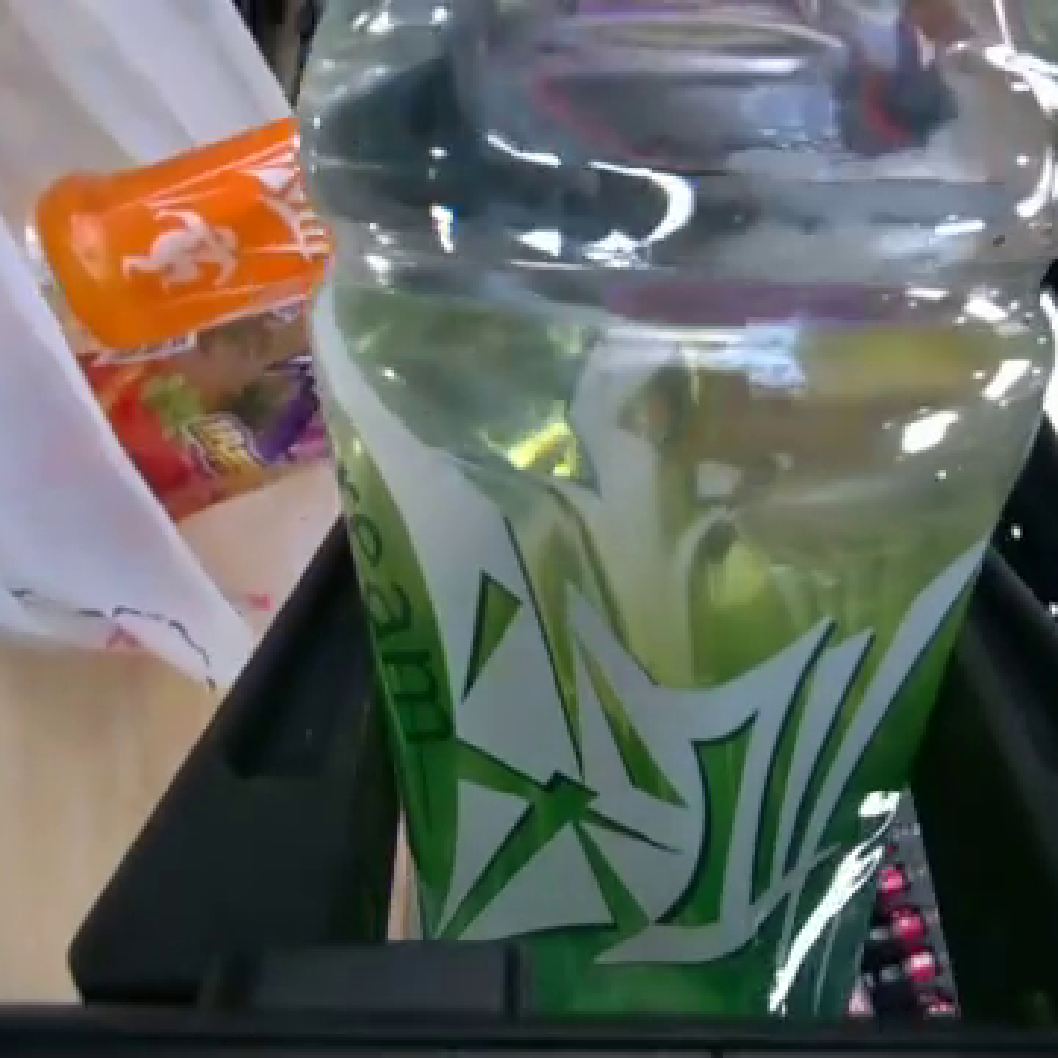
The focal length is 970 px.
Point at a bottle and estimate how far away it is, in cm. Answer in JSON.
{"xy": [703, 216], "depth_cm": 7.0}
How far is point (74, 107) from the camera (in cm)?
40.2
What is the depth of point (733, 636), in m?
0.076
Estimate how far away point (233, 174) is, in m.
0.338
